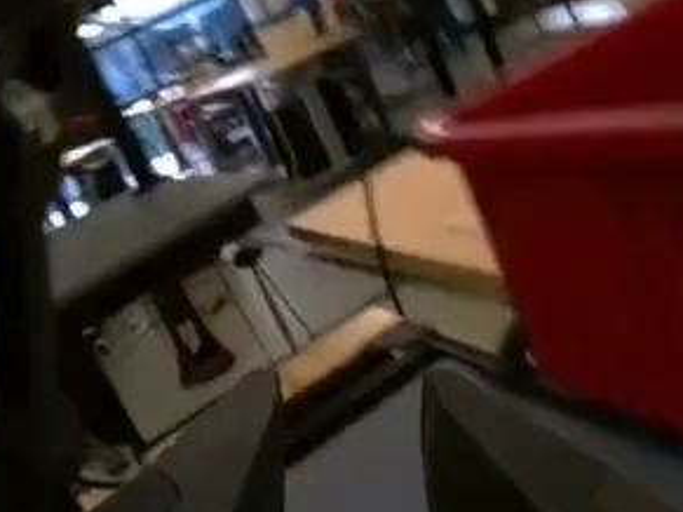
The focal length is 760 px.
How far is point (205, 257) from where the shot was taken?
3.522ft

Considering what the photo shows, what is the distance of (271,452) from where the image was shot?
8.8cm

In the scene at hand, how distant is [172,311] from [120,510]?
2982mm

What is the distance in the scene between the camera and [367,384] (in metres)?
0.71

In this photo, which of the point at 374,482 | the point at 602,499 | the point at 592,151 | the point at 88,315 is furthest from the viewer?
the point at 88,315

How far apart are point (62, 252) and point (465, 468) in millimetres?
1233

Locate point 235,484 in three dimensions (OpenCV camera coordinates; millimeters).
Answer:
(-10, 22, 71)

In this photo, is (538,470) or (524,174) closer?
(538,470)

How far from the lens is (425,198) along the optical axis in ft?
3.56

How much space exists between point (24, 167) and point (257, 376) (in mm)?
408

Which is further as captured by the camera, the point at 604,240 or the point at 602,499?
the point at 604,240

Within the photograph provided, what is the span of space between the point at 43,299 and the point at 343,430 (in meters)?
0.28

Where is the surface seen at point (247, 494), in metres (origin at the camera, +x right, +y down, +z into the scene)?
(-0.010, 0.024, 0.075)

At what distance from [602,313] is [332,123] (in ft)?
12.29

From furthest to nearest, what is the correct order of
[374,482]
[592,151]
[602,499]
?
[374,482], [592,151], [602,499]

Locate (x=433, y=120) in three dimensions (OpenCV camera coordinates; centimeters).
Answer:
(5.7, -8.6, 49.8)

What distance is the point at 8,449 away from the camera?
1.751ft

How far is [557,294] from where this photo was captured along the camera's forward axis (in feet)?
1.61

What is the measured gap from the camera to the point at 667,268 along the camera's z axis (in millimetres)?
404

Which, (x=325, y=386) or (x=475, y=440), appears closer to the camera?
(x=475, y=440)

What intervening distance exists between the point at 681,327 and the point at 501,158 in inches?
5.19

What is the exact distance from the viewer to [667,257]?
399mm

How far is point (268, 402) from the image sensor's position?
9.3cm
